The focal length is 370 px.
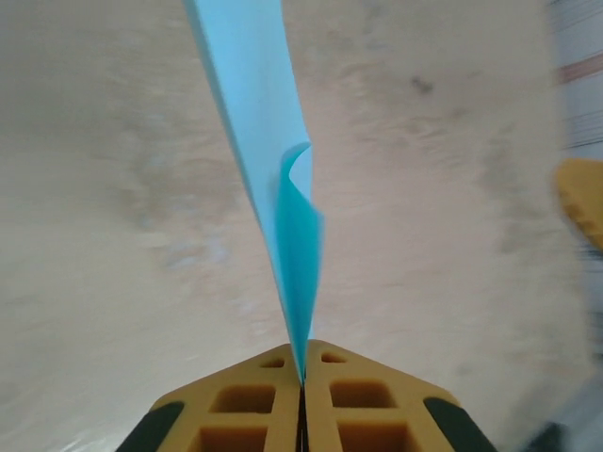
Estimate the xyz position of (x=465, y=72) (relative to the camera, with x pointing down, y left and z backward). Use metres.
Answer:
(-0.180, -0.199, -0.431)

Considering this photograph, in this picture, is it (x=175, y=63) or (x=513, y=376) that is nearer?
(x=175, y=63)

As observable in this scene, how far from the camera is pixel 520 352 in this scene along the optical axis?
18.30 inches

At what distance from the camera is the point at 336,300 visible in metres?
0.314

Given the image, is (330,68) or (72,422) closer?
(72,422)

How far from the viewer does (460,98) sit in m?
0.422

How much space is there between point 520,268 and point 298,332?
49.4 cm

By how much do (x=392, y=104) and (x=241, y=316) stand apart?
0.812 ft

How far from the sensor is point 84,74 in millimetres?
222

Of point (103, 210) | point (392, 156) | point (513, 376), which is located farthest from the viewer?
point (513, 376)

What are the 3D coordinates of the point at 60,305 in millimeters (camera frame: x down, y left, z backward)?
(47, 137, -209)

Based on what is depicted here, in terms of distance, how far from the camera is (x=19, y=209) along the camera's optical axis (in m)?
0.201

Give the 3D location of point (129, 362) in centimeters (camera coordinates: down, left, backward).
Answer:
(8.6, 10.5, -22.7)

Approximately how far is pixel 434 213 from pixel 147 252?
0.287 m

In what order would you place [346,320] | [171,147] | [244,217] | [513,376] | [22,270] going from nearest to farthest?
[22,270] < [171,147] < [244,217] < [346,320] < [513,376]

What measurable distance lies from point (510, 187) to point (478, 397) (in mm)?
260

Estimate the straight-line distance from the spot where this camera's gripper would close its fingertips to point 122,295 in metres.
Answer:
0.173

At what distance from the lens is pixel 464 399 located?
1.314 feet

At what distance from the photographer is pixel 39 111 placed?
20.8 centimetres

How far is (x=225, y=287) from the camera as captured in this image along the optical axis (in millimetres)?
262

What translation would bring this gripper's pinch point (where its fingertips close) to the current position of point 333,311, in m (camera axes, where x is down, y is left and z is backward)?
(0.040, -0.029, -0.218)

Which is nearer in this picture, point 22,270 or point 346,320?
point 22,270

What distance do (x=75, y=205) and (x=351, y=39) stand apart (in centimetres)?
27.1

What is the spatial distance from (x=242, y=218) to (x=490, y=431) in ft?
1.282

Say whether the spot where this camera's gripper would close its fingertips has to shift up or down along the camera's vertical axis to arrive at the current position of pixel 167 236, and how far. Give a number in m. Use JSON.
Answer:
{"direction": "up", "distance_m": 0.026}

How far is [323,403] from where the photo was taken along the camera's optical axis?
0.063m

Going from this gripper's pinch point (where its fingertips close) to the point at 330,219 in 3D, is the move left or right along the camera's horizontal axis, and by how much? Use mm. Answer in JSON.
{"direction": "right", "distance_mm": 27}
